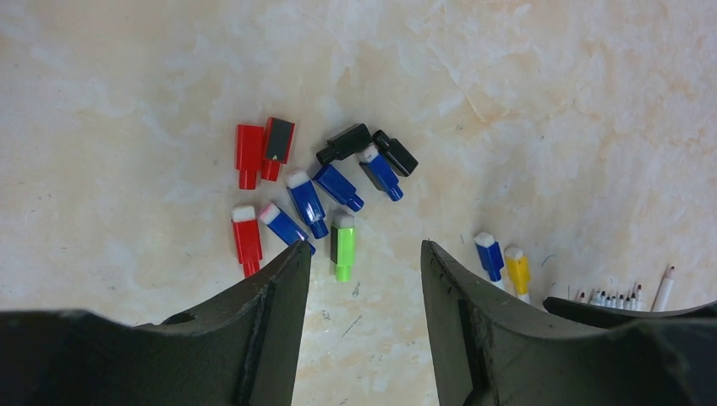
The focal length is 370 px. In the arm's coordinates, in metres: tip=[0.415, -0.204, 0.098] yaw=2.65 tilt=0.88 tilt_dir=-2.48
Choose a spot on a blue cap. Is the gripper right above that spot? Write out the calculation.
Blue cap: pixel (330, 179)
Going straight down, the gripper lands at: (311, 226)
Offset right in the picture ≈ 0.010 m
Offset up in the picture ≈ 0.027 m
Picture right, in the arm's axes = (cos(yaw), sin(yaw)) = (cos(2.65), sin(2.65)) = (-0.882, 0.472)
Picture up, in the arm's axes = (-sin(yaw), cos(yaw)) = (-0.472, -0.882)
Move = offset right · picture right + offset up · picture up = 0.010 · (-0.882, 0.472) + 0.027 · (-0.472, -0.882) = (-0.022, -0.019) m
Target = tip + move = (0.415, -0.204) + (-0.022, -0.019) = (0.393, -0.223) m
Distance to move = √((-0.022)² + (-0.019)²) = 0.029 m
Lined up (within 0.02 m)? 0.029 ≥ 0.02, so no
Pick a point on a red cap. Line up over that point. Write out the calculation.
Red cap: pixel (249, 133)
Going straight down, the gripper lands at: (311, 226)
Offset right in the picture ≈ -0.034 m
Offset up in the picture ≈ 0.052 m
Picture right, in the arm's axes = (cos(yaw), sin(yaw)) = (cos(2.65), sin(2.65)) = (-0.882, 0.472)
Picture up, in the arm's axes = (-sin(yaw), cos(yaw)) = (-0.472, -0.882)
Move = offset right · picture right + offset up · picture up = -0.034 · (-0.882, 0.472) + 0.052 · (-0.472, -0.882) = (0.005, -0.062) m
Target = tip + move = (0.415, -0.204) + (0.005, -0.062) = (0.420, -0.266) m
Distance to move = √(0.005² + (-0.062)²) = 0.062 m
Lined up already (within 0.02 m)? 0.062 ≥ 0.02, so no
